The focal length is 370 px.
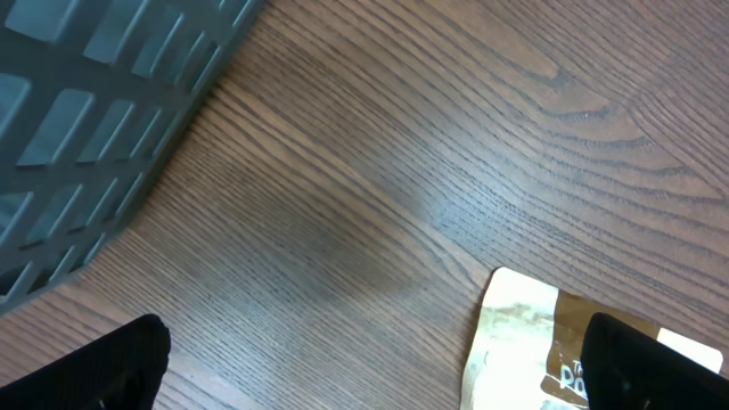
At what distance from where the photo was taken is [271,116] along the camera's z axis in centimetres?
22.3

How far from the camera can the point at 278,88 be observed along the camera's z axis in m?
0.22

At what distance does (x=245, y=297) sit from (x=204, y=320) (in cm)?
3.1

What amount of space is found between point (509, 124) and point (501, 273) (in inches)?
3.65

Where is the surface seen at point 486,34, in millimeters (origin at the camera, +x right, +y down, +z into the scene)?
(71, -102, 218)

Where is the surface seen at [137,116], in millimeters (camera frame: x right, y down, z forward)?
(-90, -35, 143)

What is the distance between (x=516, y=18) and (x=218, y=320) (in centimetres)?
26.1

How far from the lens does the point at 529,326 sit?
0.776 ft

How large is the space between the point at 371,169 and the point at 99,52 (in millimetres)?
147

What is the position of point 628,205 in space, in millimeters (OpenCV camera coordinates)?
(163, -1, 229)

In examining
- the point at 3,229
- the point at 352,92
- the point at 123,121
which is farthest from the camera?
the point at 352,92

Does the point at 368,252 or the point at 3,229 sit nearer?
the point at 3,229

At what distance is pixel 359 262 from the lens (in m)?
0.23

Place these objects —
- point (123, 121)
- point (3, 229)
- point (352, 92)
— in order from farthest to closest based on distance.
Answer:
point (352, 92) > point (123, 121) > point (3, 229)

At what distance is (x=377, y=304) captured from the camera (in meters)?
0.23

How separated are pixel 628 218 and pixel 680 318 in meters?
0.08

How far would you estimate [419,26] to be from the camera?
21.8 cm

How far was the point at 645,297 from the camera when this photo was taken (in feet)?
0.77

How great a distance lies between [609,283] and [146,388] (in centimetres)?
25.5

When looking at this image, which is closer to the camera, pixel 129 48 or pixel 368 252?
pixel 129 48

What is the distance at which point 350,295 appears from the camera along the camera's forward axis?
0.770 ft

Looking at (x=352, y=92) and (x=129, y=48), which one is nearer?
(x=129, y=48)

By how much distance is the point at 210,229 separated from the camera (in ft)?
0.76
